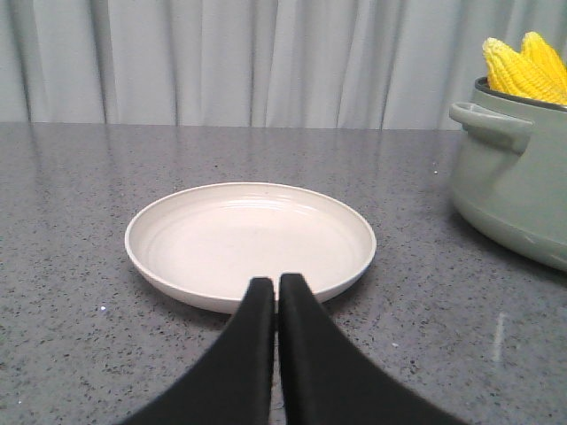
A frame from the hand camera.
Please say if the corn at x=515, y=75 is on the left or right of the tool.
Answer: right
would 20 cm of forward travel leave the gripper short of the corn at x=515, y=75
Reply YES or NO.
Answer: YES
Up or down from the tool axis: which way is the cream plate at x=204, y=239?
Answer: down
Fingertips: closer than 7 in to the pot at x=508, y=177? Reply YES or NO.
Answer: NO
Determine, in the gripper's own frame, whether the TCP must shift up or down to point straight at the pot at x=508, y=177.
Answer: down
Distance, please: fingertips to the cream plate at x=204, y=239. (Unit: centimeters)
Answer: 26.7 cm
